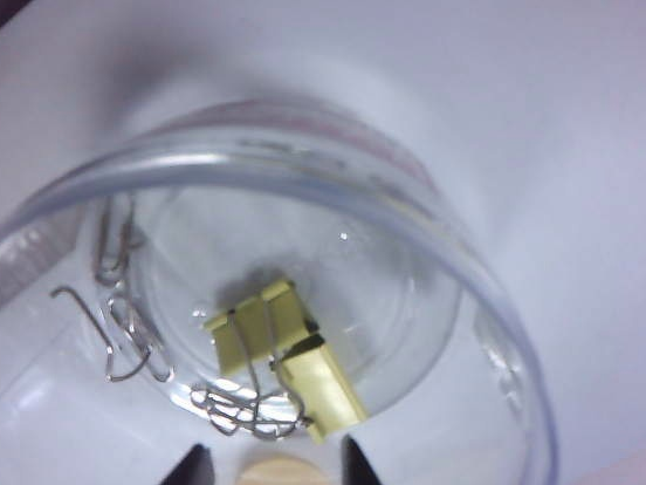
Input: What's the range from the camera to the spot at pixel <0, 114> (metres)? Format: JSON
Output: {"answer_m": 0.126}
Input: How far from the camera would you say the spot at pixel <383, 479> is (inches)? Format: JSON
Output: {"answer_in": 6.3}
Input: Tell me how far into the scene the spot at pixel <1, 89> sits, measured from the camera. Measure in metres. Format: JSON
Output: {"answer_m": 0.124}
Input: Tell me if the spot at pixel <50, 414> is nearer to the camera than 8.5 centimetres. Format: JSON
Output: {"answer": false}
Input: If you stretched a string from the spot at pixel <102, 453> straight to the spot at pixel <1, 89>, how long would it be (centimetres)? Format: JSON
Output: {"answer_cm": 10.6}
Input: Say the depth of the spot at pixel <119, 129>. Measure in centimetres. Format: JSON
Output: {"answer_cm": 12.6}
